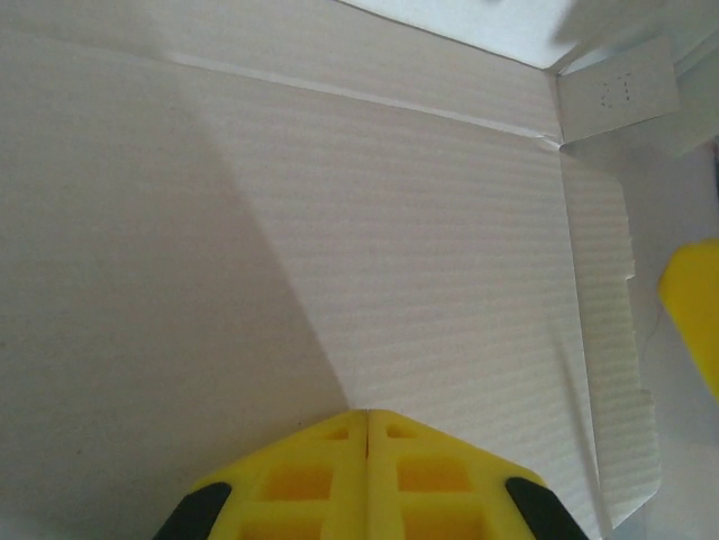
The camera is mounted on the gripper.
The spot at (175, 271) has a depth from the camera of 8.1cm.
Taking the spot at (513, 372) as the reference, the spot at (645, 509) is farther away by 2.9cm.
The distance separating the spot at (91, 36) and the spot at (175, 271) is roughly 4.4cm.
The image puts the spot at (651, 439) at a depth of 16.2cm.
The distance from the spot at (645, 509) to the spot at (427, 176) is 14.3cm.
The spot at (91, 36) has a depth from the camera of 7.8cm.
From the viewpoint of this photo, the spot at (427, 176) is 11.7cm away.
